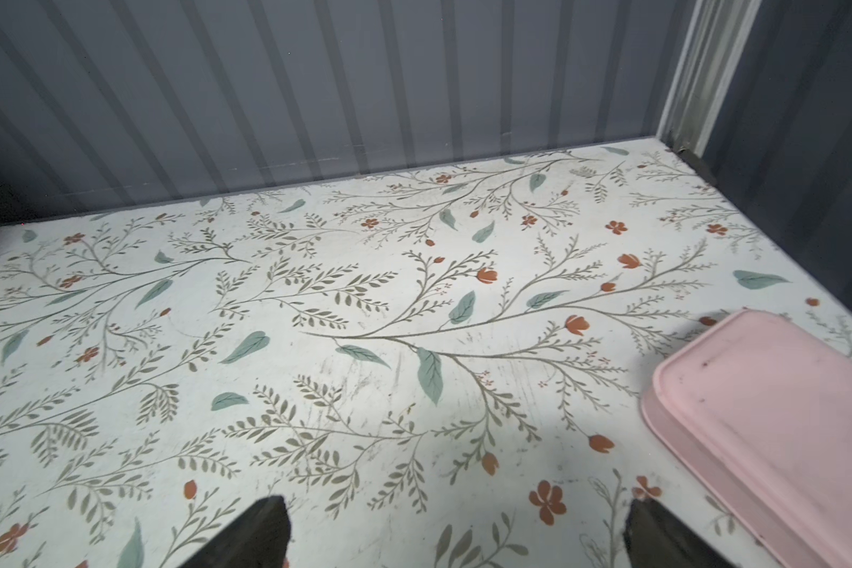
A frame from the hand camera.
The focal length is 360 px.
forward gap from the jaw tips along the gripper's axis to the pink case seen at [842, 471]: 4.0 centimeters
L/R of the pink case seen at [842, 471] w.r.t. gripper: Right
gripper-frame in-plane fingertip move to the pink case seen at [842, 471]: 15.1 centimeters right, 2.9 centimeters down
